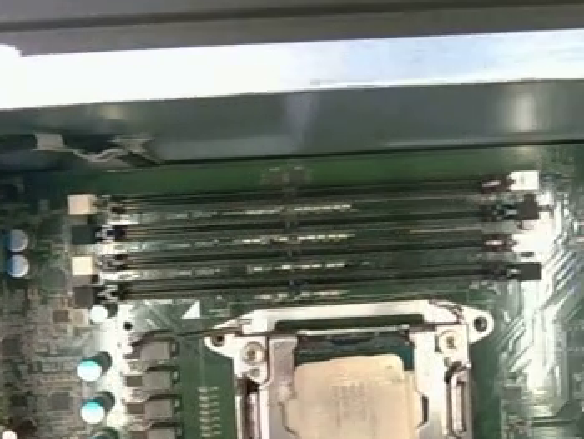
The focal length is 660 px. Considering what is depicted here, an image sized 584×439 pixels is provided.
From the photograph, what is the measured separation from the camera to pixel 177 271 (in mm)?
238

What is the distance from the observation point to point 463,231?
237mm

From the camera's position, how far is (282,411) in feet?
0.757

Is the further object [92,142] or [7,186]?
[7,186]

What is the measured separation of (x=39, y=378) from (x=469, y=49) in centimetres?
20.6

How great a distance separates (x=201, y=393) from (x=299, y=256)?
0.202 ft

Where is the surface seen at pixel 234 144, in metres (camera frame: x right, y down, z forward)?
(-0.018, -0.024, 0.214)

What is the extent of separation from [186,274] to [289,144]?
0.062 meters

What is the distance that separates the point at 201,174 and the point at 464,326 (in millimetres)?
110

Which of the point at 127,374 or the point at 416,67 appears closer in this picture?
the point at 416,67

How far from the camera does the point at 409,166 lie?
0.238 metres

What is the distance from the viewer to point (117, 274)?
0.768 feet

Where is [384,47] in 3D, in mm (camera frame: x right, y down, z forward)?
(12, -23, 89)

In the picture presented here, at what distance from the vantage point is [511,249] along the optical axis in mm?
232

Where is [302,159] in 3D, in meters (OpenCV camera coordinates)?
(0.004, -0.021, 0.238)

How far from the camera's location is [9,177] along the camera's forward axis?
0.771 ft

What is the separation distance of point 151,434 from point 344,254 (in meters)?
0.095

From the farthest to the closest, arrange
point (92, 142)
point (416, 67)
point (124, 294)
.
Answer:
point (124, 294), point (92, 142), point (416, 67)

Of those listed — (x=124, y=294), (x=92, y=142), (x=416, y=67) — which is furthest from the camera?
(x=124, y=294)

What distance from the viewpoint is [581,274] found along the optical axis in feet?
0.788

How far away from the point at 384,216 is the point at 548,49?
0.151m

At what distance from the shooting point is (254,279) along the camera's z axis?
23.9cm
